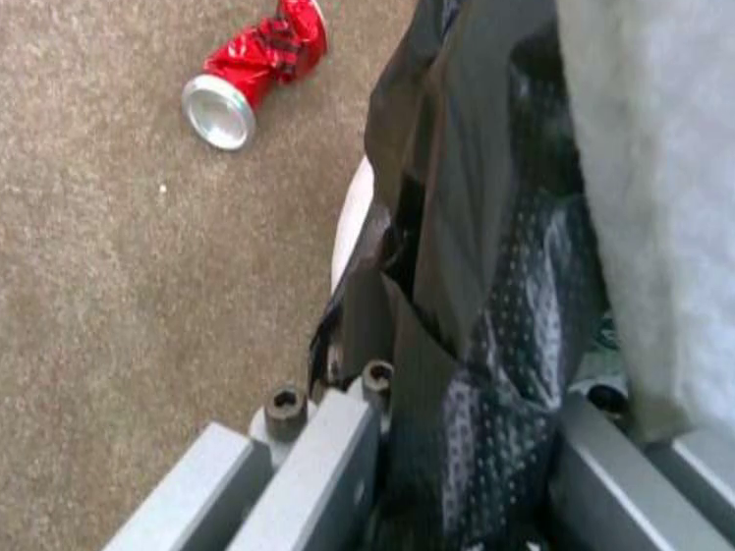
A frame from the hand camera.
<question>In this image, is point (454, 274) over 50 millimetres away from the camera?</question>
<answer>Yes</answer>
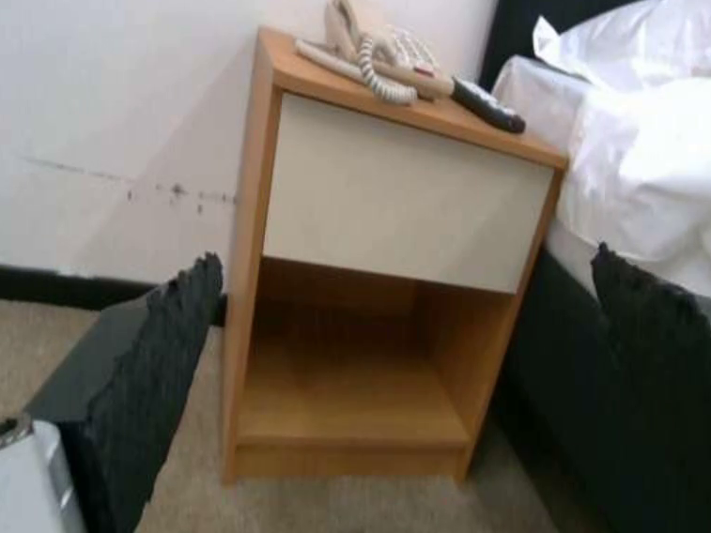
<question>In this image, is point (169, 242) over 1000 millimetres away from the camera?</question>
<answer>No</answer>
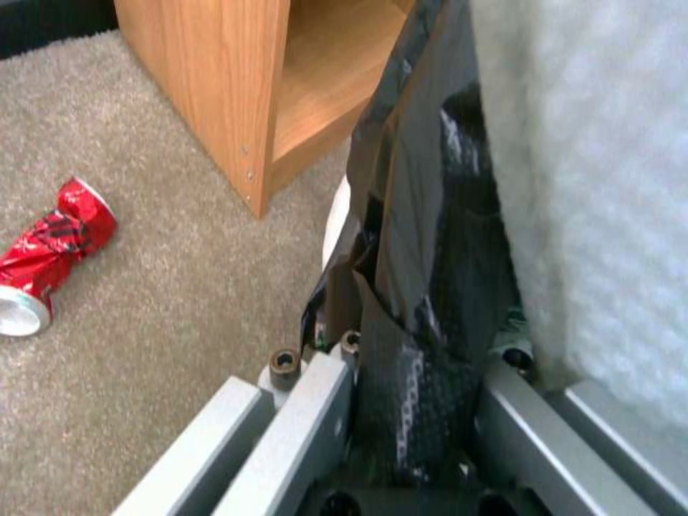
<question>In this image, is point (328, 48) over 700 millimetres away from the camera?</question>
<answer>No</answer>
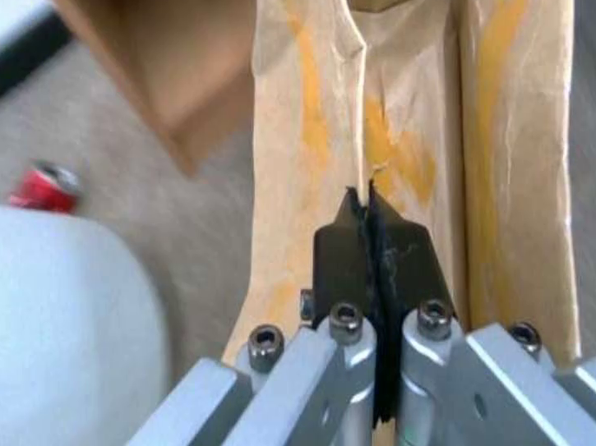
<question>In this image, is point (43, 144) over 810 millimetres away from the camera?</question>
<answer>No</answer>
